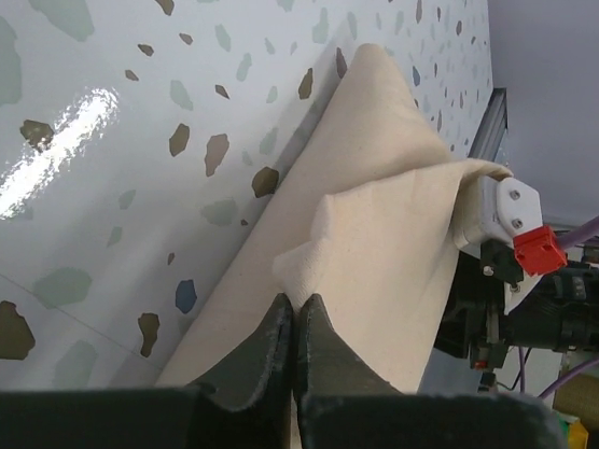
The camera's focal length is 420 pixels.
Which is the more faraway one, point (123, 292) or point (589, 248)?
Answer:
point (589, 248)
Tell me the distance from the camera to point (350, 54).
Answer:
10.6in
is point (207, 199) nearer to camera compared to point (486, 3)
Answer:
yep
i need the depth for point (135, 337)
Answer:
6.8in
how far away is point (469, 106) from the camera in this shot
Answer:
19.9in
what is distance between point (123, 292) and point (469, 106)
Answer:
18.6in
